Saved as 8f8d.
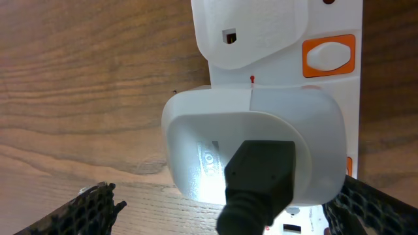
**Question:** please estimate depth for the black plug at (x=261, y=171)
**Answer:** Depth: 4.9 cm.

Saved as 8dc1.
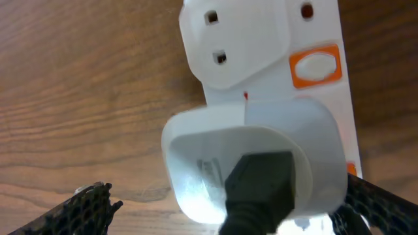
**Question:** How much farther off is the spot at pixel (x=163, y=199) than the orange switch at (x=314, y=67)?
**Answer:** The gap is 7.4 cm.

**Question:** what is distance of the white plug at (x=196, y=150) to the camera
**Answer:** The depth is 7.9 cm.

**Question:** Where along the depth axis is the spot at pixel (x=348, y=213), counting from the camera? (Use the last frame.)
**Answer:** Estimated at 7.8 cm.

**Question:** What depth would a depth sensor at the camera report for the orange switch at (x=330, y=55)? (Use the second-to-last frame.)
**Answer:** Estimated at 8.6 cm.

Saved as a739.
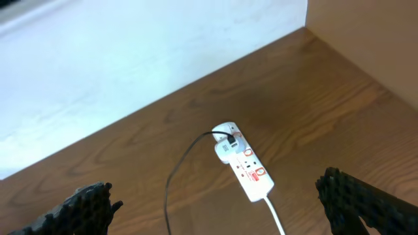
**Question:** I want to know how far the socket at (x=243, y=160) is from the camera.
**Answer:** I'd estimate 51.0 cm.

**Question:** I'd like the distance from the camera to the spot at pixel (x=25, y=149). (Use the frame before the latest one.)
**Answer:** About 21.0 cm from the camera.

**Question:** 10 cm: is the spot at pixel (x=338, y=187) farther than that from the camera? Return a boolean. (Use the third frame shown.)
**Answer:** false

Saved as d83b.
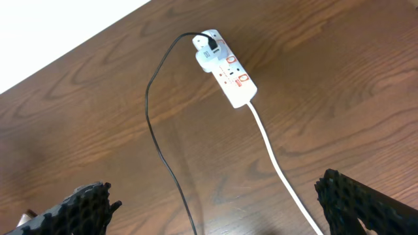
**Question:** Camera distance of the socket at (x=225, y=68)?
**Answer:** That's 48.5 cm.

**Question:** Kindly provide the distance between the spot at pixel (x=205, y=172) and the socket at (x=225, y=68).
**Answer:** It's about 23.8 cm.

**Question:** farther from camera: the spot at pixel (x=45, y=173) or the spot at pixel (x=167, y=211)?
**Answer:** The farther one is the spot at pixel (x=45, y=173).

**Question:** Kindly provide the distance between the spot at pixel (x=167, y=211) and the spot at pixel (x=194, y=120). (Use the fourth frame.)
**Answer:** Looks like 20.9 cm.

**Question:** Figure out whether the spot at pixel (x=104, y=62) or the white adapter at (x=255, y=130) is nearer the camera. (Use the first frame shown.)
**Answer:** The white adapter at (x=255, y=130), by the look of it.

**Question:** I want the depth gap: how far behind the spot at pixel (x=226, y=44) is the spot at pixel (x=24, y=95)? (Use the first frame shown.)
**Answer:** Approximately 10.6 cm.

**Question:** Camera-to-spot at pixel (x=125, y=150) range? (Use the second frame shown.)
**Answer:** Depth: 16.8 cm.

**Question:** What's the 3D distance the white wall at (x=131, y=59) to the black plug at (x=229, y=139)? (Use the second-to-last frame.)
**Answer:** It comes to 33.6 cm.

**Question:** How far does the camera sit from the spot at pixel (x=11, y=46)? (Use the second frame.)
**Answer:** It's roughly 18.8 cm from the lens.

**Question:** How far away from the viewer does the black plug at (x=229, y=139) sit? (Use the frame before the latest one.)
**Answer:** I'd estimate 49.5 cm.

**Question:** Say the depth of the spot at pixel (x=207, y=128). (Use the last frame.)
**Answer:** About 48.4 cm from the camera.

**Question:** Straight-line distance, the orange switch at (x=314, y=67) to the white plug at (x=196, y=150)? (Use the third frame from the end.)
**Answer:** They're about 6.1 cm apart.

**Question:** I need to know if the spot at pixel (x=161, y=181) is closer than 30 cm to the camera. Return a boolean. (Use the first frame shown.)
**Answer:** true

